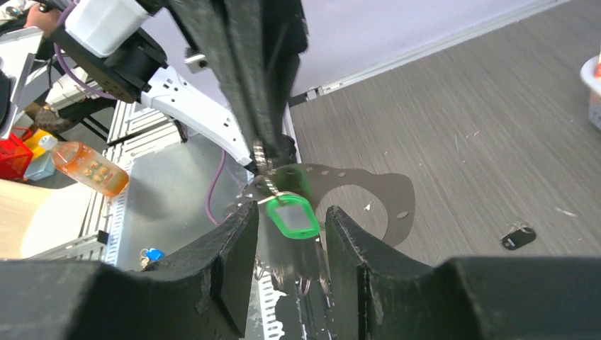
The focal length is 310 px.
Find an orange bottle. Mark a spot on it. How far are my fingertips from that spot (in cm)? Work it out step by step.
Where the fingertips would meet: at (290, 211), depth ≈ 14.9 cm
Orange bottle: at (78, 161), depth ≈ 68.4 cm
Forward = object depth − fingertip depth = 68.4 − 14.9 = 53.5 cm
Right of the fingertips ≈ -48.9 cm
Down from the fingertips ≈ -4.7 cm
Straight-line distance = √(forward² + right² + down²) = √(53.5² + (-48.9)² + (-4.7)²) = 72.6 cm
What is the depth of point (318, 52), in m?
0.758
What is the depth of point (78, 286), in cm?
3.3
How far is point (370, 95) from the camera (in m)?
0.697
